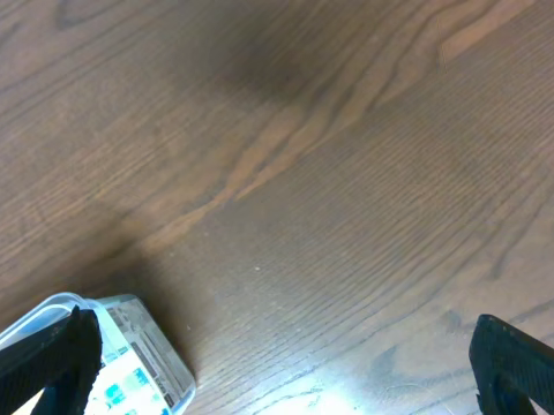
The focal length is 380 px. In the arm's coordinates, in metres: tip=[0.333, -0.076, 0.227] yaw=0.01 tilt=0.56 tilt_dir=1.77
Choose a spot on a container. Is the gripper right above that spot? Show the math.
Container: at (143, 385)
Where the gripper would land: (316, 278)
Error right in the image ≈ -0.126 m
Error up in the image ≈ -0.078 m
Image right, in the arm's axes = (cos(yaw), sin(yaw)) = (cos(0.01), sin(0.01)) = (1.000, 0.010)
Image up, in the arm's axes = (-sin(yaw), cos(yaw)) = (-0.010, 1.000)
Move = error right × image right + error up × image up = -0.126 × (1.000, 0.010) + (-0.078) × (-0.010, 1.000) = (-0.125, -0.079) m
New position = tip + move = (0.333, -0.076) + (-0.125, -0.079) = (0.208, -0.155) m
Distance to move = √((-0.125)² + (-0.079)²) = 0.148 m
Lined up (within 0.02 m)? 0.148 ≥ 0.02, so no
